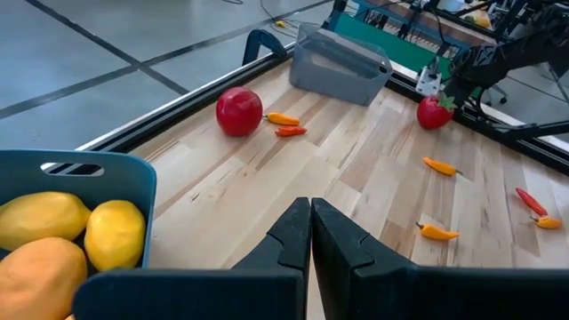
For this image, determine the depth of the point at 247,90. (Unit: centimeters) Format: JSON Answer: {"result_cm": 41.8}
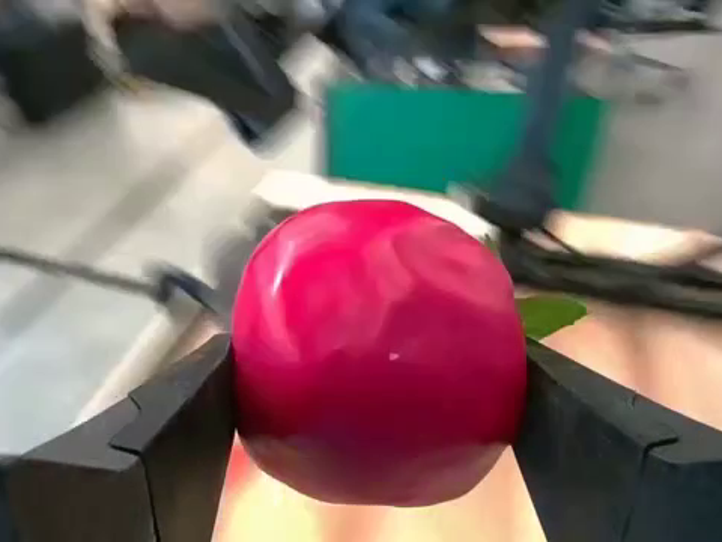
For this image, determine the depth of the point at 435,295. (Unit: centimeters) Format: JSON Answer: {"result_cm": 8.8}
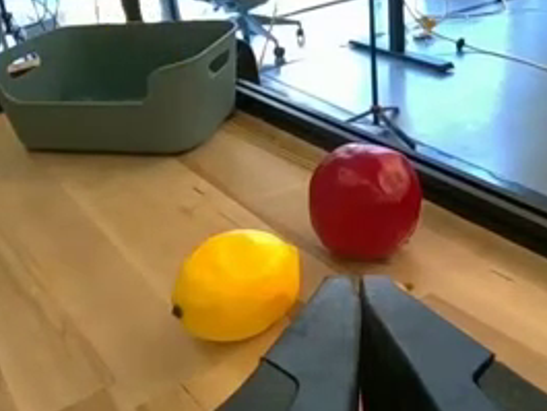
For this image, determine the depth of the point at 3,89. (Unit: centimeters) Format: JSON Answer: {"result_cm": 56.1}
